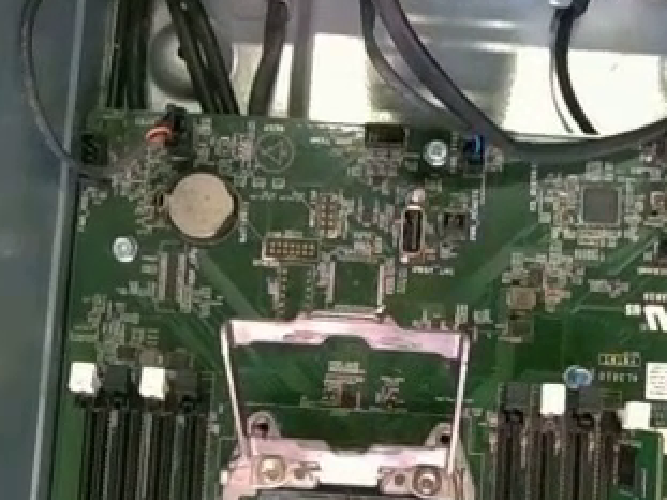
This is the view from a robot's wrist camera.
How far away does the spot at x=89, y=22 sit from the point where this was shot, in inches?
11.0 inches

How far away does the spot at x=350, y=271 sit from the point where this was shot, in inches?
10.3 inches

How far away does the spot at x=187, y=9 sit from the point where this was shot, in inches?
11.3 inches

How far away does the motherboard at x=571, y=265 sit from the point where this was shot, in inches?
10.1 inches

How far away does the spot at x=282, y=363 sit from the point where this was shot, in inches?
10.2 inches

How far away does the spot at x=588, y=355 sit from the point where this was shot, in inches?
10.0 inches

